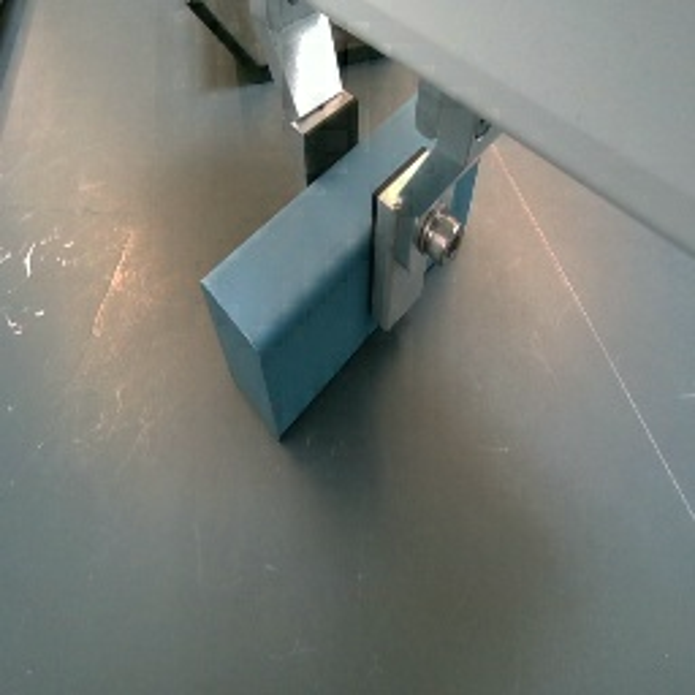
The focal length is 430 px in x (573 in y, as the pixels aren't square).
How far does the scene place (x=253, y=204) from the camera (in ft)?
0.607

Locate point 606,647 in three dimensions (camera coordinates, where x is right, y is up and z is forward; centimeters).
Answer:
(6.9, -5.8, 10.8)

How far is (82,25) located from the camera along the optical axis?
262 mm

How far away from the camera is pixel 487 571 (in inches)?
4.62

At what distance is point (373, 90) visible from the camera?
22.0cm

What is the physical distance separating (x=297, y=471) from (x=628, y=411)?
10.9 centimetres

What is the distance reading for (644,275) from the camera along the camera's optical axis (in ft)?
0.530

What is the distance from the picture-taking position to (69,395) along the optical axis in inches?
5.76

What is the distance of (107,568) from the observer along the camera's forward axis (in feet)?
0.396

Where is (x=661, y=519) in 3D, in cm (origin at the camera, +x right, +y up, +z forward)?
(9.3, -3.8, 12.2)

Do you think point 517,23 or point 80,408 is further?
point 80,408

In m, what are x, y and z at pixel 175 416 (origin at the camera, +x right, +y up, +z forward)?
(-0.055, -0.017, 0.142)

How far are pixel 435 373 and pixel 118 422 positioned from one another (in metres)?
0.108

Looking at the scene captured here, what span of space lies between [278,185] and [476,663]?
155 mm

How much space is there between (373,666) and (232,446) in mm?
64

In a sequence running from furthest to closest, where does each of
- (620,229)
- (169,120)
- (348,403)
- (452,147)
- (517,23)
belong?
1. (169,120)
2. (620,229)
3. (348,403)
4. (452,147)
5. (517,23)

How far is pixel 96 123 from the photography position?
21.6 cm

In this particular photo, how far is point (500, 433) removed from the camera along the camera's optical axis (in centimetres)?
13.5

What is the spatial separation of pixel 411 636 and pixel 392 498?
2.9cm

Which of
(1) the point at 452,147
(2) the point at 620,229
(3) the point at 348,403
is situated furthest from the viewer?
(2) the point at 620,229

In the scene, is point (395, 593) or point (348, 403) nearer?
point (395, 593)

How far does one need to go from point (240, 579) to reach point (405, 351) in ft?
0.252

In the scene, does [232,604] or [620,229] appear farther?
[620,229]
